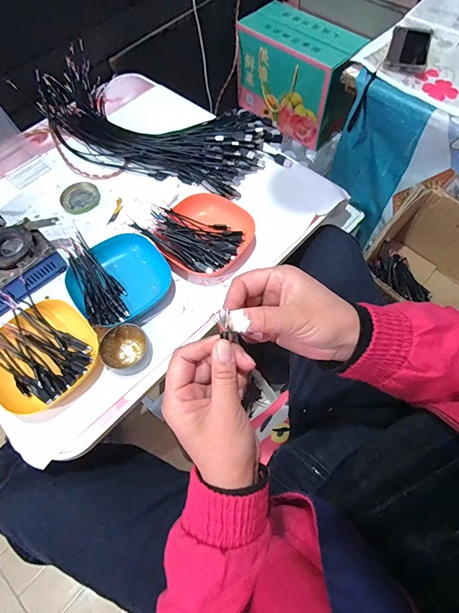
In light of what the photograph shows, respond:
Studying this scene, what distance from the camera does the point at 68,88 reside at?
2.293 ft

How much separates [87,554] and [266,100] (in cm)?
113.8

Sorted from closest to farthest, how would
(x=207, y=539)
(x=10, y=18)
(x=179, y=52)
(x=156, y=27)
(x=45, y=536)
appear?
(x=207, y=539) < (x=45, y=536) < (x=10, y=18) < (x=156, y=27) < (x=179, y=52)

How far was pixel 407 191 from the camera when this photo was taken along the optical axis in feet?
2.618

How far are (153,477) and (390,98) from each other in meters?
0.791

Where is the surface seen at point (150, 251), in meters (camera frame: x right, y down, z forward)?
(-0.121, -0.084, 0.528)

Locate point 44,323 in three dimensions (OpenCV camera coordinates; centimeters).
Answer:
(-25.9, 2.4, 48.2)

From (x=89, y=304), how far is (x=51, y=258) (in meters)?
0.107

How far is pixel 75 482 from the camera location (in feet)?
1.420

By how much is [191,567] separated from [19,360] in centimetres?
34.7

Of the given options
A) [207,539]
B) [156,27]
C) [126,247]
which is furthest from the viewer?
[156,27]

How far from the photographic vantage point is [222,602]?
25.2 centimetres

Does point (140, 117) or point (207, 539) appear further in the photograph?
point (140, 117)

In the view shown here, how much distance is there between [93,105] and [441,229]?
0.804 meters

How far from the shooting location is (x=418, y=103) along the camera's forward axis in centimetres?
65.4

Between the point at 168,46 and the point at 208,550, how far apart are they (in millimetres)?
1055

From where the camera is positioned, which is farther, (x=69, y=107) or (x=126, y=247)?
(x=69, y=107)

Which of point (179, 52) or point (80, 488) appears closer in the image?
point (80, 488)

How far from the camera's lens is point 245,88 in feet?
3.464

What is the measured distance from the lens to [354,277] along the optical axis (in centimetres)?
54.8

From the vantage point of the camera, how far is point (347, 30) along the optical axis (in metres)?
0.889

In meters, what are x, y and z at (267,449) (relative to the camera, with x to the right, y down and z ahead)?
(0.062, 0.236, 0.568)

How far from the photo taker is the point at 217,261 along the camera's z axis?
0.503 m
